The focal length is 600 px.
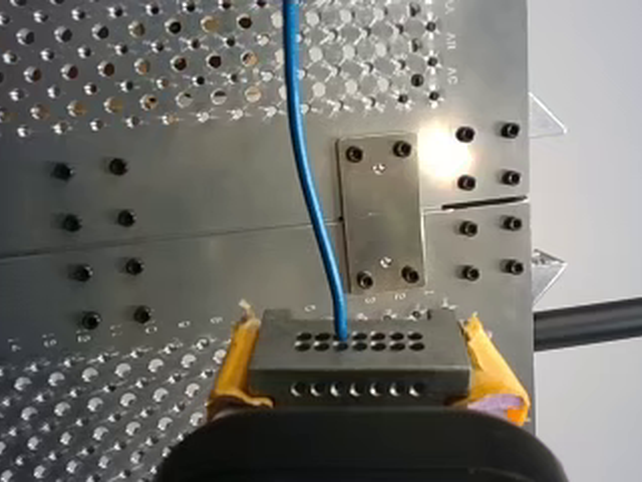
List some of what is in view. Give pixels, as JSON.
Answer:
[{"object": "connector", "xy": [360, 352]}]

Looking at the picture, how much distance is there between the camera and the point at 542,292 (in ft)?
1.389

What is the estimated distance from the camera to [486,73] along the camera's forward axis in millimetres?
375

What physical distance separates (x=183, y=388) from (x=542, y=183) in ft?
0.926

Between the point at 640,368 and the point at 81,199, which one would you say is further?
the point at 640,368

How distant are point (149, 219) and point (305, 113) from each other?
0.114 m

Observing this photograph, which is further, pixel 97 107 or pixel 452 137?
pixel 452 137

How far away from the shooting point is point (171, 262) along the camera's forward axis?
375 millimetres

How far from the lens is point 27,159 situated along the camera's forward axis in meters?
0.357

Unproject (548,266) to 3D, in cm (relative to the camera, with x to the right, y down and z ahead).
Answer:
(16.1, 1.8, 42.2)

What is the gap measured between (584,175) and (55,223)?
35.1 centimetres

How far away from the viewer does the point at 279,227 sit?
0.379m

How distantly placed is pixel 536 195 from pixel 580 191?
1.30 inches

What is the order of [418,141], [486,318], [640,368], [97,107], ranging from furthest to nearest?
[640,368]
[486,318]
[418,141]
[97,107]

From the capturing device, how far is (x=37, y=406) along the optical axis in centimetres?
38.3

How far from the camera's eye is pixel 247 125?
14.40 inches

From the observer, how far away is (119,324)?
37.9cm

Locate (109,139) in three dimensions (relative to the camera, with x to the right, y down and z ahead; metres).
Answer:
(-0.122, -0.058, 0.359)
